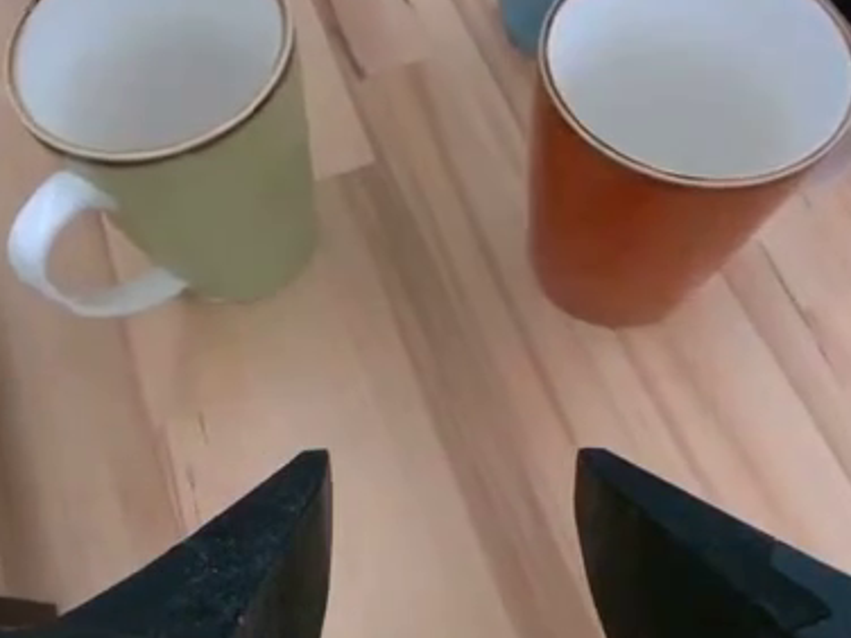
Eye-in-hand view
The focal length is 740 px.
Project the centers of the reddish-brown mug at (711,105) and the pale mug at (155,62) onto the image's horizontal axis. Which end of the resulting interval, left or right, comes from the pale mug at (155,62)? left
If you trim the photo inward from its right edge, which gets cut off first, the pale mug at (155,62) or the reddish-brown mug at (711,105)? the reddish-brown mug
